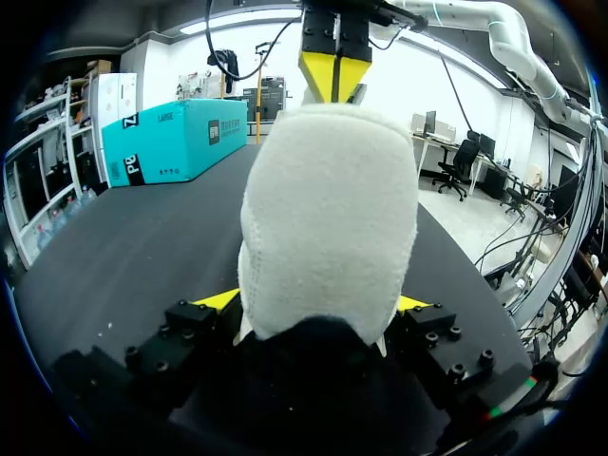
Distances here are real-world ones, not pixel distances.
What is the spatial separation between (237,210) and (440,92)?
3914mm

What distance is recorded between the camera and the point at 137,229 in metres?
0.19

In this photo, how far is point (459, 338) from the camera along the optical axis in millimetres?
51

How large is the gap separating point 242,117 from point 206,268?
577 millimetres

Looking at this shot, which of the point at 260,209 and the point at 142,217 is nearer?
the point at 260,209

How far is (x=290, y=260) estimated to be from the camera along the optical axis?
0.178 ft

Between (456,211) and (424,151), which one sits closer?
(456,211)

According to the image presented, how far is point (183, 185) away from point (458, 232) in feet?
7.21

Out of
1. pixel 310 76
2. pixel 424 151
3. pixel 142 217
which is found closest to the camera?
pixel 310 76

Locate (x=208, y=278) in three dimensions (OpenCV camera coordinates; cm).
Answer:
(-8.0, 4.4, 14.3)

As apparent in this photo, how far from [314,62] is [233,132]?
0.50 meters

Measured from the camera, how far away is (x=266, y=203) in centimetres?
5.4

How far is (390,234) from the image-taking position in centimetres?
5.2

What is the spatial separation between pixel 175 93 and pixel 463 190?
16.444 feet

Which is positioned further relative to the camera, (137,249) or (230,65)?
(230,65)

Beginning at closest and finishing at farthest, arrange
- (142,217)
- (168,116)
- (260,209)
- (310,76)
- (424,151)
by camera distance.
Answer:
(260,209) < (310,76) < (142,217) < (168,116) < (424,151)

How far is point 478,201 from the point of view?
2466 mm

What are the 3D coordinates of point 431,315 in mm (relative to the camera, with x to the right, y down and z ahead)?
(49, 37, 63)

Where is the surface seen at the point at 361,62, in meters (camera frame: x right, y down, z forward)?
(0.032, -0.097, 0.089)

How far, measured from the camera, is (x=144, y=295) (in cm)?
11.4

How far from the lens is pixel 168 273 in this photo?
0.14 meters

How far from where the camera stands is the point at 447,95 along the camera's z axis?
235.9cm

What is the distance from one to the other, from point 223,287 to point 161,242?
10.3 centimetres
